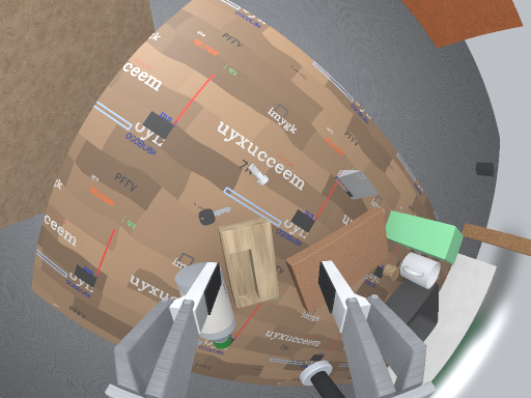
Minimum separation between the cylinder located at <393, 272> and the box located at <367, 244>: 4.9 cm
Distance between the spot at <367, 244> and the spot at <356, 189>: 11.1 cm
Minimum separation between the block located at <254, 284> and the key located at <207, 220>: 0.9 cm
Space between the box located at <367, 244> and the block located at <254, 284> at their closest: 2.6 cm
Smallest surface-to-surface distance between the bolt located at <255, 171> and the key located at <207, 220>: 5.2 cm
